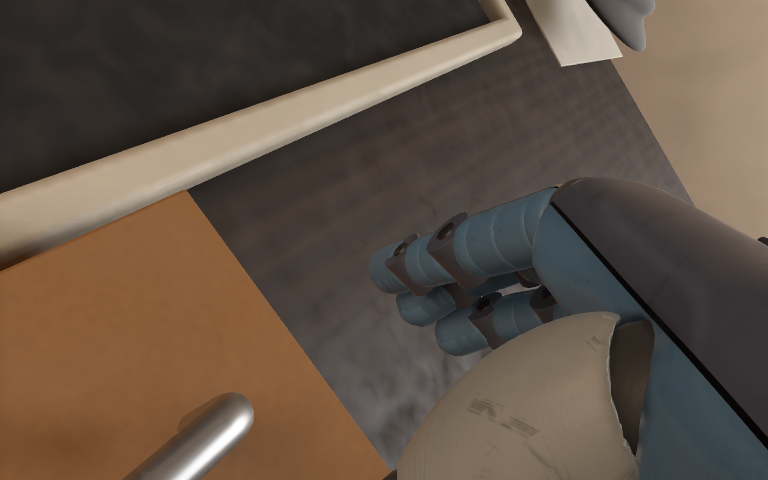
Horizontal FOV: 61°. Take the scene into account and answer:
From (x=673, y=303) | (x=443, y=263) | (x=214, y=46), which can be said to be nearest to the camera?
(x=673, y=303)

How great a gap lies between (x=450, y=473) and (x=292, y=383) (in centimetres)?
19.3

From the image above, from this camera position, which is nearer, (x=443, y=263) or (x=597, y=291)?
(x=597, y=291)

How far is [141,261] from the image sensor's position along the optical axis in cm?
24.7

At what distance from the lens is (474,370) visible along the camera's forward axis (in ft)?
0.29

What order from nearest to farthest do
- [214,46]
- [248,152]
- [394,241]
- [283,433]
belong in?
[283,433] → [248,152] → [214,46] → [394,241]

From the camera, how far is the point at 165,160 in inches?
14.04

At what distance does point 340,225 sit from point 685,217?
0.41m

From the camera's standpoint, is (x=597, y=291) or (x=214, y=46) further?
(x=214, y=46)

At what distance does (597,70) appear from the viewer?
1100 mm

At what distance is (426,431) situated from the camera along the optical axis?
8.9 centimetres

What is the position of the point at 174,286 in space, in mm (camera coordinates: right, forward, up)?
(-80, 251, -18)

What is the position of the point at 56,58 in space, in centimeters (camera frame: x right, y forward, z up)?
(-17.4, 34.9, 9.7)

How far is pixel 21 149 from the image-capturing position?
31.6 centimetres

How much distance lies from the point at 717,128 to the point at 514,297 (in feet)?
8.83

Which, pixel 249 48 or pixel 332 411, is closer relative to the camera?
pixel 332 411

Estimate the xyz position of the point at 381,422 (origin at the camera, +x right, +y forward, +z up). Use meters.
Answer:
(-0.002, 0.444, -0.124)

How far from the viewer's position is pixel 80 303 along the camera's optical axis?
0.22 metres

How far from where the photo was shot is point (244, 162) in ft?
1.39

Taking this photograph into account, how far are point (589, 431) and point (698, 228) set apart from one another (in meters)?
0.03

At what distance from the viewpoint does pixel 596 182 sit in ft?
0.37

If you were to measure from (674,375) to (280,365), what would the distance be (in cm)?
21.5

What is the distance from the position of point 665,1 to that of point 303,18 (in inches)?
91.65
